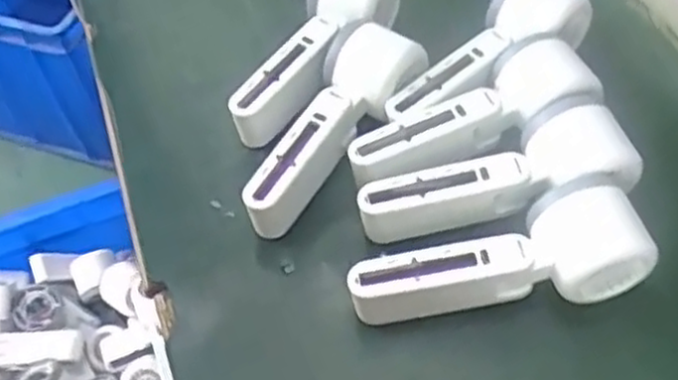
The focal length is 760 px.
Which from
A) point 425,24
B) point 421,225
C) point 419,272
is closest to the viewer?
point 419,272

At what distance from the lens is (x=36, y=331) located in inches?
36.07

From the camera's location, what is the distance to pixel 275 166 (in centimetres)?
47.0

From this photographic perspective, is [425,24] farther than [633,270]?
Yes

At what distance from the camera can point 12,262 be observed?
3.319 ft

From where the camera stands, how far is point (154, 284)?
1.555ft

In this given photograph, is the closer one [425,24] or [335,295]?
[335,295]

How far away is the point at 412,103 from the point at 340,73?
52 mm

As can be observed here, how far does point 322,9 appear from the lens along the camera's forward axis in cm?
55.5

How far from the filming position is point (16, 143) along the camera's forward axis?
1.59 metres

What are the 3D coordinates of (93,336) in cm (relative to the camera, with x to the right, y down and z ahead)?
(-30.1, 18.0, 93.1)

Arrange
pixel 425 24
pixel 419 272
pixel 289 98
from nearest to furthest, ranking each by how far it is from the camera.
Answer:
pixel 419 272 → pixel 289 98 → pixel 425 24

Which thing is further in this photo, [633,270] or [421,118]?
[421,118]

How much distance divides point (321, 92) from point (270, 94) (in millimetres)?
38

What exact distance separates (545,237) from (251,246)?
0.18 meters

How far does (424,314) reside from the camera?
43.9 cm

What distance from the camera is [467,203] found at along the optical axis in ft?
1.49

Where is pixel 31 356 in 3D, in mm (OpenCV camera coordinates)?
(-367, 199, 904)

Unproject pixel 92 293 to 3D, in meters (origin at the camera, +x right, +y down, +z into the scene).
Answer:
(-0.317, 0.133, 0.976)

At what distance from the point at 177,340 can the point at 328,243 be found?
0.11 metres

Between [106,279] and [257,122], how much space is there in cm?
50.9

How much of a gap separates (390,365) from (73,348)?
1.983 feet

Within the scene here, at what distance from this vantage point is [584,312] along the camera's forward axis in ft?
1.43
